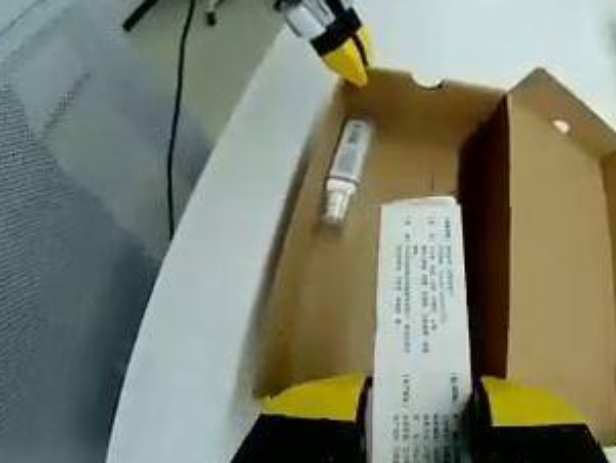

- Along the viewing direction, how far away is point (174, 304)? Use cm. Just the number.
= 37.1
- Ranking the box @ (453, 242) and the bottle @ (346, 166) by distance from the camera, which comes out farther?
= bottle
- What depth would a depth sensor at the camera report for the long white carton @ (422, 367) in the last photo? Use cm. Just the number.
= 10.6
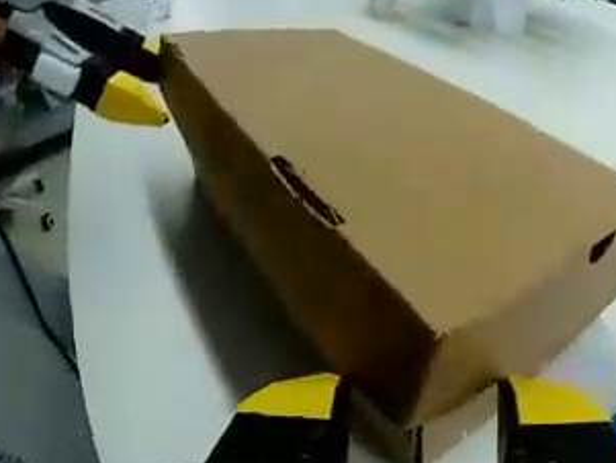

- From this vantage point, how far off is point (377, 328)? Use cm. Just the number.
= 10.5
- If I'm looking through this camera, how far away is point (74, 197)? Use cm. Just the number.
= 36.5
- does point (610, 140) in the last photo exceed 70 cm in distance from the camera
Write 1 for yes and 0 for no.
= 0
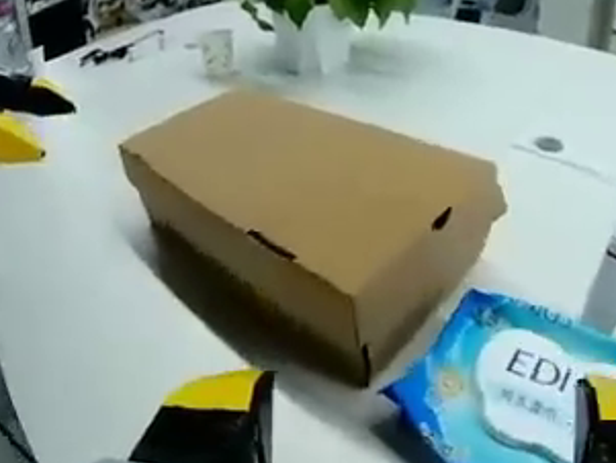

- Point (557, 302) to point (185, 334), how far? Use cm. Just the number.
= 28.0
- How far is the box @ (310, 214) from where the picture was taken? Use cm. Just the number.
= 25.6
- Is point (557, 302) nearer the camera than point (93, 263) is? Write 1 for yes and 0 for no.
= 1
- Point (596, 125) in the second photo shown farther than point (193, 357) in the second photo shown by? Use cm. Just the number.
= 12.9
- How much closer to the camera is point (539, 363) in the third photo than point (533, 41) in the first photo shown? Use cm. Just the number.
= 29.7
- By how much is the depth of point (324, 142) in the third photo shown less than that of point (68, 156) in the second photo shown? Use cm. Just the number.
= 169.2
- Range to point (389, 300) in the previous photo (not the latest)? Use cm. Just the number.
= 9.9
